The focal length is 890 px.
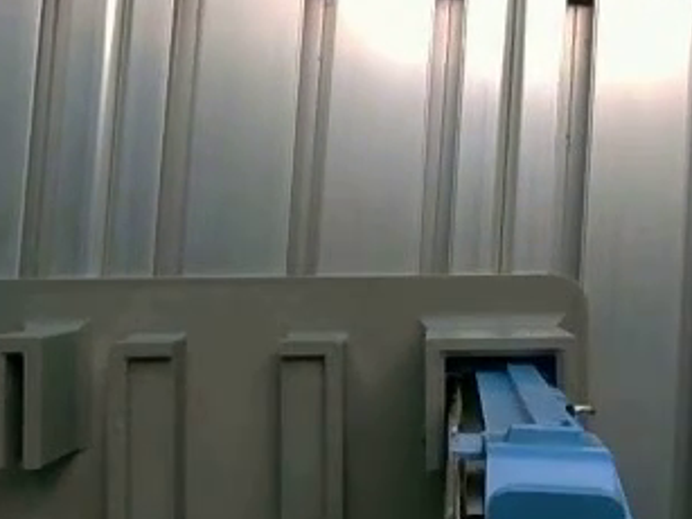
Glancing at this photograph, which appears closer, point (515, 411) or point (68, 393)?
point (515, 411)

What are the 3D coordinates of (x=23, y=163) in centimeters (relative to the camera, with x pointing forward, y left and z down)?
(27.8, 9.4, -2.9)

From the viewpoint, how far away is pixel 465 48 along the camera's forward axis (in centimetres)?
26.4

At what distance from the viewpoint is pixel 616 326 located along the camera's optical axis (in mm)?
260

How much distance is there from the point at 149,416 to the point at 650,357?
14.6 cm

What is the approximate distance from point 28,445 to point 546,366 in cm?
13.8

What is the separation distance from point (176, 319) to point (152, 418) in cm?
2.8

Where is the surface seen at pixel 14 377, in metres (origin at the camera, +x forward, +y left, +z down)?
(0.255, 0.088, 0.031)

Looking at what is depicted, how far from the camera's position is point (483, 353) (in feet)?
0.73

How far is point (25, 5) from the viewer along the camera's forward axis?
0.28m

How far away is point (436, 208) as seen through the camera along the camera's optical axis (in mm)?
266

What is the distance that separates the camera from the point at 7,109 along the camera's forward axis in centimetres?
27.9

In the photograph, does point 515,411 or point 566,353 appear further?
point 566,353

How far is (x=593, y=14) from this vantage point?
0.859ft

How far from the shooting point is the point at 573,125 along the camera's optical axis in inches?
10.33

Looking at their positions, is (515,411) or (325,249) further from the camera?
(325,249)

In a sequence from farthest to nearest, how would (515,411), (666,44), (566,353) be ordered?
(666,44)
(566,353)
(515,411)

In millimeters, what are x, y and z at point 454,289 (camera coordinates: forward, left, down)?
(259, -32, 9)

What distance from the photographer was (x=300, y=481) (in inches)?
10.09

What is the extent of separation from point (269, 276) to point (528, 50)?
4.03 inches

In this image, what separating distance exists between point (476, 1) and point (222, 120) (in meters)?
0.08

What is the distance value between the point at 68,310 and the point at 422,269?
4.03 inches

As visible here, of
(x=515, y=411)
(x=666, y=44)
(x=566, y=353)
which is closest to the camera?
(x=515, y=411)
